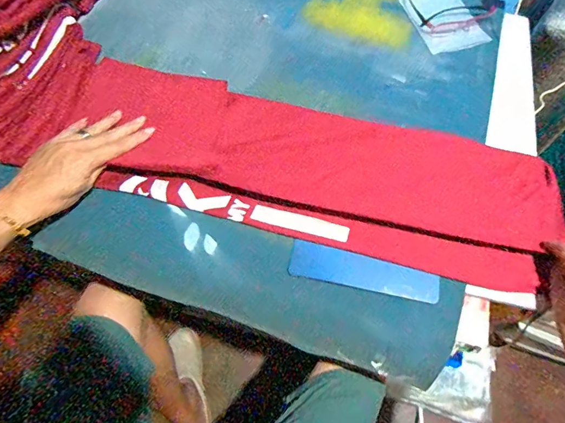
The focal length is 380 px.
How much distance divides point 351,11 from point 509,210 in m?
0.454

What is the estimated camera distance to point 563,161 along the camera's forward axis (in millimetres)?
821

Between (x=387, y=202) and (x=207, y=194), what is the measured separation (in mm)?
251

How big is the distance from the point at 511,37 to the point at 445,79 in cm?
17.3

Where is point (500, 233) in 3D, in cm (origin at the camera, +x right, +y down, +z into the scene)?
(29.2, 2.8, 49.2)

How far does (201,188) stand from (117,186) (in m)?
0.120

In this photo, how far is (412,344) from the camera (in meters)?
0.481

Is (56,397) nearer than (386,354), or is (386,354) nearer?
(386,354)

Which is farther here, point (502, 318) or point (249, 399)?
point (249, 399)

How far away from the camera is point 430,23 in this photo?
64.8 cm

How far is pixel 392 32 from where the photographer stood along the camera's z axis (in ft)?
2.144

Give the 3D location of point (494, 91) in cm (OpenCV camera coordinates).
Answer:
(35.1, -19.8, 58.8)

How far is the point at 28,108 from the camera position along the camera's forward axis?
21.70 inches

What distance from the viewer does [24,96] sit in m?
0.551

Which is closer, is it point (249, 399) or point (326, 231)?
point (326, 231)

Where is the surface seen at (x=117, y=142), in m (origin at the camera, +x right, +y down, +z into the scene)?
(-0.219, -0.095, 0.517)

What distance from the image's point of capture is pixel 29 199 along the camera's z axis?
1.490 feet

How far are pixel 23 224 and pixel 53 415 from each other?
26.0cm

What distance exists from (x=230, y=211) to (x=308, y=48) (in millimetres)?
337

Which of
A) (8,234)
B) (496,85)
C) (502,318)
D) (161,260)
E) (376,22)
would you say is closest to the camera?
(8,234)

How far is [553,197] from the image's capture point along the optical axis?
0.507 metres

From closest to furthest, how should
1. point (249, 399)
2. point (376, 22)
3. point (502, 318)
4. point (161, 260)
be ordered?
point (161, 260)
point (376, 22)
point (502, 318)
point (249, 399)

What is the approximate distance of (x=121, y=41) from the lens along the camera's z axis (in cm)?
64.0
